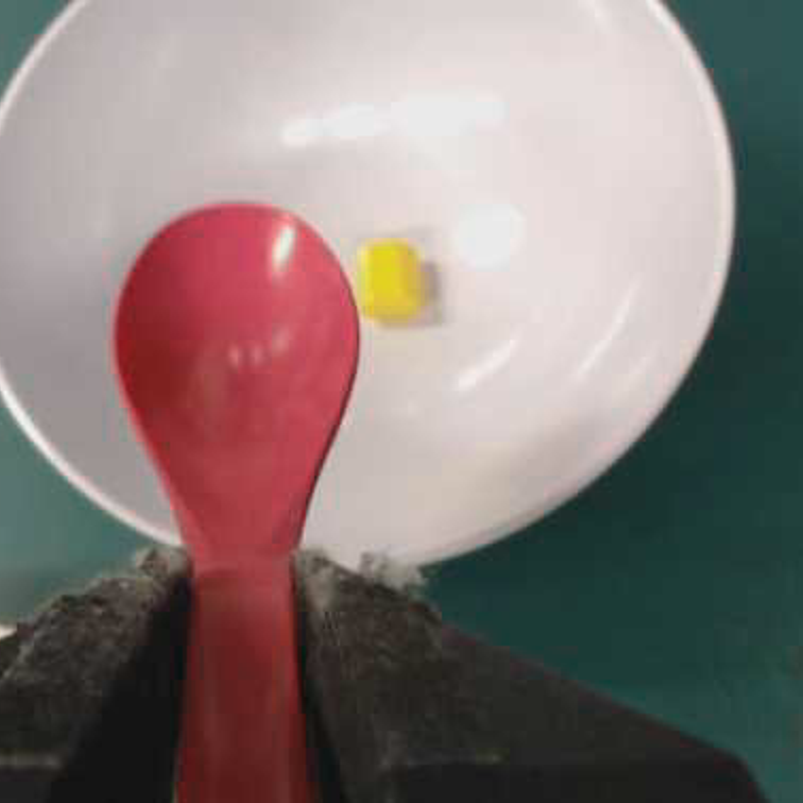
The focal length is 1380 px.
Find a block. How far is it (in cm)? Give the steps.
Pixel: (394, 277)
Edge pixels: (391, 238), (391, 321)
Size in pixels = 321 - 238 = 83 px
Actual size ≈ 2.0 cm
Distance = focal length × actual size / size in pixels = 1380 × 2.0 / 83 = 33.3 cm
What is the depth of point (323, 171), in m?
0.339
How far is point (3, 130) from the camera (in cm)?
29.6
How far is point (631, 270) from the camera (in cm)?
29.2
